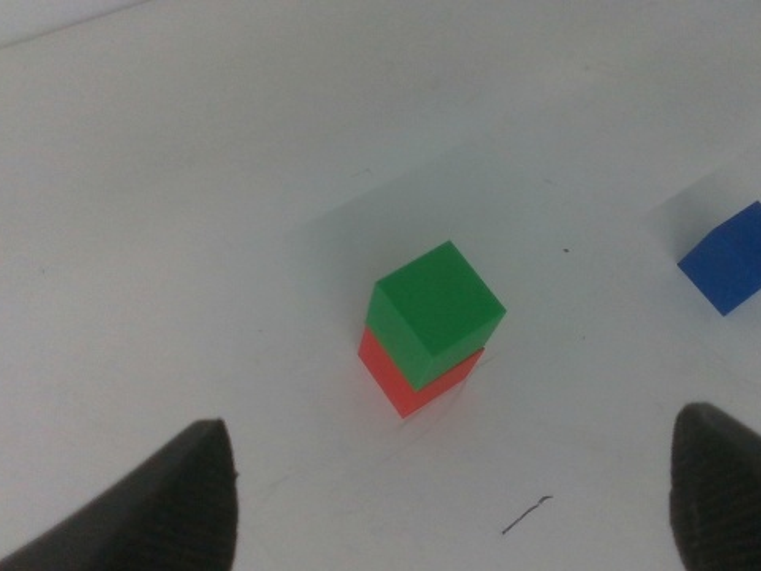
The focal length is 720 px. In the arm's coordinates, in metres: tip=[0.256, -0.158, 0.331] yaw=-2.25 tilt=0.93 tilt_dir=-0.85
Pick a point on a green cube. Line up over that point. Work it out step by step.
Green cube: at (436, 311)
Spot straight below the gripper: below the image
Offset right in the image ≈ 0.037 m
Offset up in the image ≈ 0.138 m
Image right, in the arm's axes = (cos(yaw), sin(yaw)) = (cos(-2.25), sin(-2.25)) = (-0.628, -0.778)
Image up, in the arm's axes = (-sin(yaw), cos(yaw)) = (0.778, -0.628)
Move = offset right × image right + offset up × image up = 0.037 × (-0.628, -0.778) + 0.138 × (0.778, -0.628) = (0.084, -0.115) m
New position = tip + move = (0.256, -0.158) + (0.084, -0.115) = (0.340, -0.273) m
Distance to move = √(0.084² + (-0.115)²) = 0.142 m
Lined up before the move (within 0.02 m)? 0.142 ≥ 0.02, so no
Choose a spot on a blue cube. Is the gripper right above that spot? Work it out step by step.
Blue cube: at (745, 252)
Spot straight below the gripper: below the image
Offset right in the image ≈ 0.263 m
Offset up in the image ≈ 0.233 m
Image right, in the arm's axes = (cos(yaw), sin(yaw)) = (cos(-2.25), sin(-2.25)) = (-0.628, -0.778)
Image up, in the arm's axes = (-sin(yaw), cos(yaw)) = (0.778, -0.628)
Move = offset right × image right + offset up × image up = 0.263 × (-0.628, -0.778) + 0.233 × (0.778, -0.628) = (0.016, -0.351) m
New position = tip + move = (0.256, -0.158) + (0.016, -0.351) = (0.272, -0.509) m
Distance to move = √(0.016² + (-0.351)²) = 0.351 m
Lined up (within 0.02 m)? 0.351 ≥ 0.02, so no
